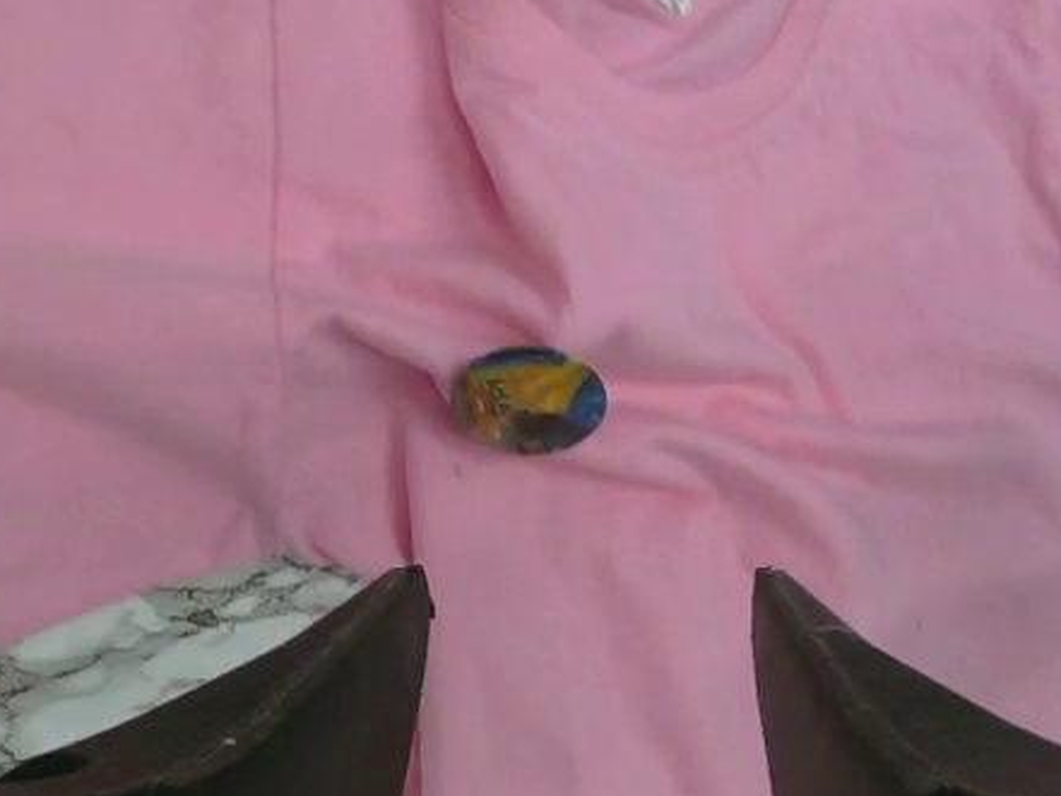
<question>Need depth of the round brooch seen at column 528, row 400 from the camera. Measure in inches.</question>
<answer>10.6in.</answer>
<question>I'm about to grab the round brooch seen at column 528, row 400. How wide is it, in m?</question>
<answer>0.044m.</answer>
